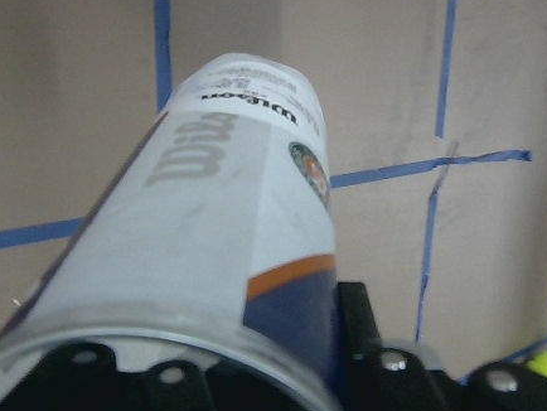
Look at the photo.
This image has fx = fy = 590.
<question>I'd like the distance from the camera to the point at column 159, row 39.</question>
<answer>32.4 cm</answer>
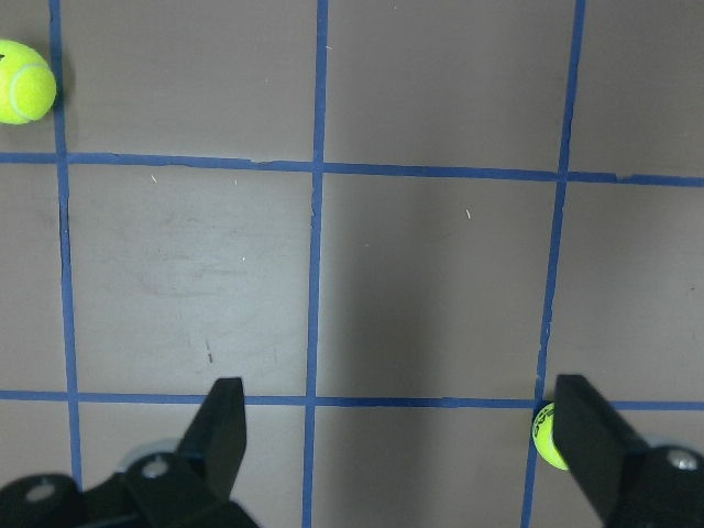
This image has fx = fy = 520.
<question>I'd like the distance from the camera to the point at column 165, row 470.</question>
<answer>9.8 cm</answer>
